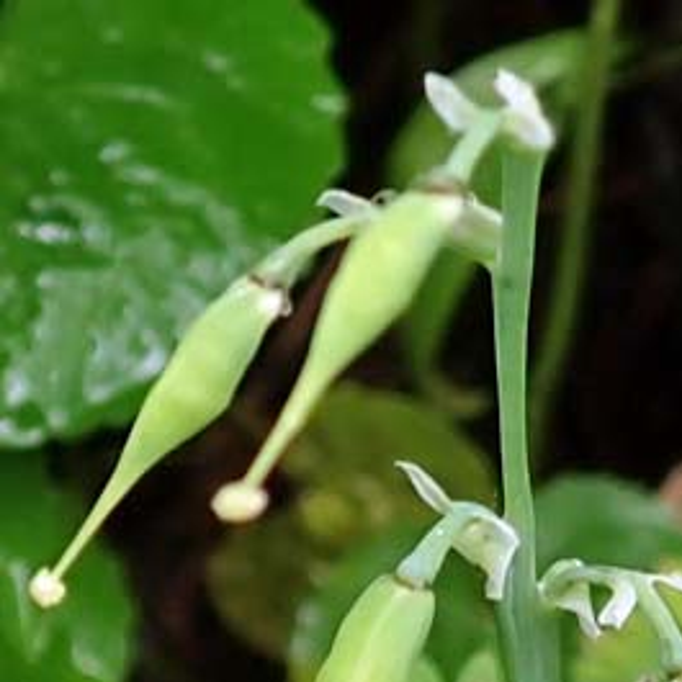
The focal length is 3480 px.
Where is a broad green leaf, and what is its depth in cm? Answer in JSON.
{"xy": [338, 518], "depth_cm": 24.5}
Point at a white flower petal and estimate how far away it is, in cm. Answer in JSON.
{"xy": [523, 111], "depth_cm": 14.2}
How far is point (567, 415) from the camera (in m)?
0.261
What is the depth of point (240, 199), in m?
0.211
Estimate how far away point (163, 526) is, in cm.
25.9
